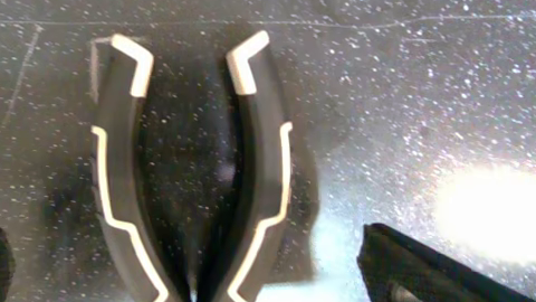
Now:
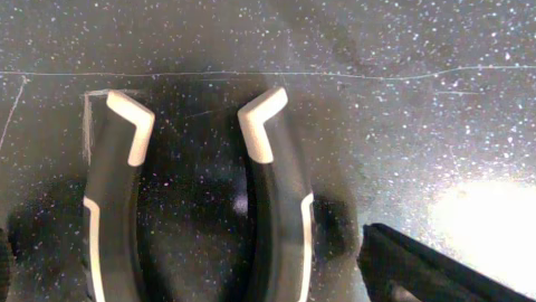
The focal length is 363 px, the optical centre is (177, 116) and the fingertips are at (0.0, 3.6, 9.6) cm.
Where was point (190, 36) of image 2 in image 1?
out of view
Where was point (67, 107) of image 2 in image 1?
[76, 53]
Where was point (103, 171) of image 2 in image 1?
[109, 102]
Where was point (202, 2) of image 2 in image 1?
out of view
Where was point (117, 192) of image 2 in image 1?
[122, 120]
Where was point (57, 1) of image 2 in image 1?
out of view
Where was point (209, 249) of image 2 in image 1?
[202, 179]
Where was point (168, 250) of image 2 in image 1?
[166, 180]
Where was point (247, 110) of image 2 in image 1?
[233, 49]
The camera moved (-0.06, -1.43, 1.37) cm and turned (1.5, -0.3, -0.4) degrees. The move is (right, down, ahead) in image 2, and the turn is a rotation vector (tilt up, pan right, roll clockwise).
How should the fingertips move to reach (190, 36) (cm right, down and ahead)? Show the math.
Match in image 1: out of view, so can't triangulate
Depth ≈ 9.9 cm
Right of the camera = (x − centre x) × depth ÷ focal length = (190 − 177) × 9.9 ÷ 363 = 0.4 cm
Down from the camera = (y − centre y) × depth ÷ focal length = (36 − 116) × 9.9 ÷ 363 = -2.2 cm
From the fingertips = (right, down, depth) − fingertips = (0.4, -2.2, 9.9) − (0.0, 3.6, 9.6) = (0.4, -5.8, 0.3) cm
Would the fingertips close on that exact spot? no
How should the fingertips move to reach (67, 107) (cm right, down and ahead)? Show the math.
Match in image 1: (76, 53)
Lens distortion: small
Without the rotation = (76, 53) rotated by (-1.5, 0.3, 0.4) degrees = (79, 62)
Shift in y = 62 − 107 = -45 px
Pixels from centre = 62 − 116 = -54 px
Depth = (focal length × move down − pixels from centre × move ahead) ÷ shift = (363 × (-1.43) − (-54) × 1.37) ÷ (-45) = (-519.09 − (-73.98)) ÷ (-45) = -445.11 ÷ (-45) = 9.9 cm
Right of the camera = (x − centre x) × depth ÷ focal length = (67 − 177) × 9.9 ÷ 363 = -3.0 cm
Down from the camera = (y − centre y) × depth ÷ focal length = (107 − 116) × 9.9 ÷ 363 = -0.2 cm
From the fingertips = (right, down, depth) − fingertips = (-3.0, -0.2, 9.9) − (0.0, 3.6, 9.6) = (-3.0, -3.8, 0.3) cm
Would the fingertips close on that exact spot? no
